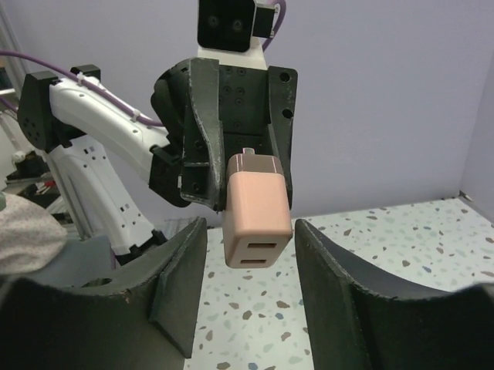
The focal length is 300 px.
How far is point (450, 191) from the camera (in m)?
0.846
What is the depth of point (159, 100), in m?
0.302
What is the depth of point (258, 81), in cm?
22.8
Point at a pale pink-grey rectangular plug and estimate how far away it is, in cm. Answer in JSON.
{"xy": [258, 231], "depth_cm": 12.5}
